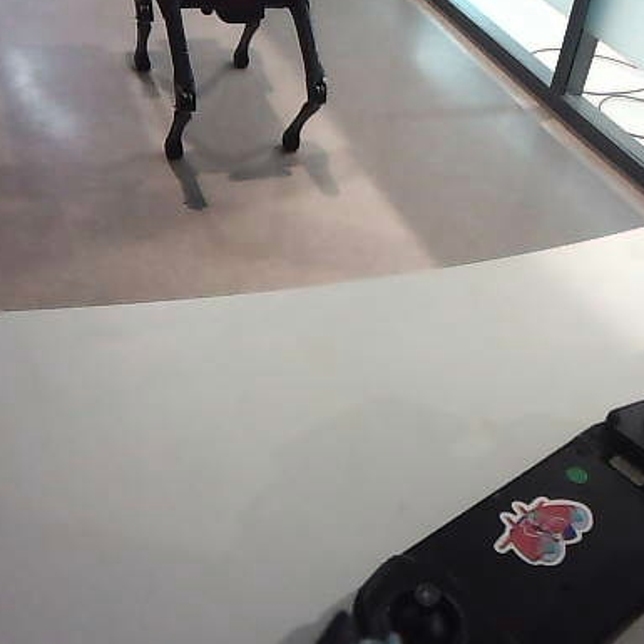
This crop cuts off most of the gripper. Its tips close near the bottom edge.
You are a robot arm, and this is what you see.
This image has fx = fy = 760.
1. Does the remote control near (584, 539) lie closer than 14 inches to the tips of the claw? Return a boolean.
True
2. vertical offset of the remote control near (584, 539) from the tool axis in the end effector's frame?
Down: 6.5 inches
